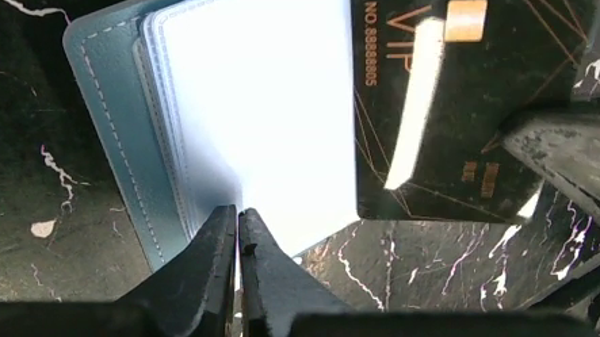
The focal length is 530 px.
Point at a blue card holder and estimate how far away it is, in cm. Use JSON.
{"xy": [106, 50], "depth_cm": 10.7}
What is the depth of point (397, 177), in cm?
16.1
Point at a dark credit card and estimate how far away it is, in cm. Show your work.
Pixel: (497, 53)
Edges: (355, 104), (569, 97)
Apparent size = √((569 − 355)² + (104 − 97)²) = 214 px
True size ≈ 5.4 cm
Distance from the camera = focal length × true size / apparent size = 530 × 5.4 / 214 = 13.4 cm
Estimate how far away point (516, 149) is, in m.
0.141
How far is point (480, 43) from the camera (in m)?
0.127
